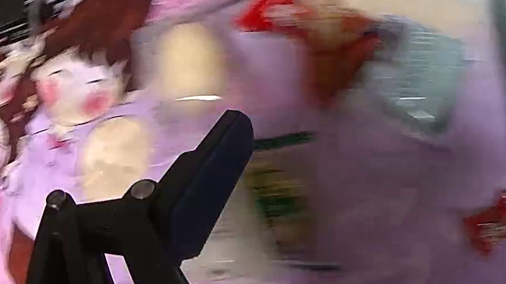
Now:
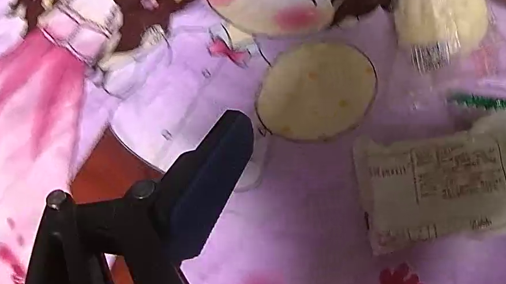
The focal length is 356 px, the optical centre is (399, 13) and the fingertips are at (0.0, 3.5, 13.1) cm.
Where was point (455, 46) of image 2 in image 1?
[184, 99]
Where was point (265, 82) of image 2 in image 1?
[78, 162]
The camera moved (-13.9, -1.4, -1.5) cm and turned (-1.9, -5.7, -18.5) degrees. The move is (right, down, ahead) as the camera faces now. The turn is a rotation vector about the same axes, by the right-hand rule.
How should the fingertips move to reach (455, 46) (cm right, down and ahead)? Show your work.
Match in image 1: (184, 99)
Lens distortion: too large to triangulate
Depth ≈ 18.7 cm
Right of the camera = (x - centre x) · depth / focal length = (455 - 399) · 18.7 / 356 = 2.9 cm
Down from the camera = (y - centre y) · depth / focal length = (46 - 13) · 18.7 / 356 = 1.7 cm
From the fingertips = (right, down, depth) - fingertips = (2.9, 1.7, 18.7) - (0.0, 3.5, 13.1) = (2.9, -1.8, 5.6) cm
Would the fingertips close on that exact spot? no
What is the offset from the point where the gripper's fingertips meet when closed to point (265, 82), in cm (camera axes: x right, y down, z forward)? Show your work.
Match in image 1: (78, 162)
Lens distortion: too large to triangulate
Depth ≈ 18.4 cm
Right of the camera ≈ -7.4 cm
Down from the camera ≈ 3.8 cm
From the fingertips = (right, down, depth) - fingertips = (-7.4, 3.8, 18.4) - (0.0, 3.5, 13.1) = (-7.4, 0.3, 5.3) cm
Would the fingertips close on that exact spot? no
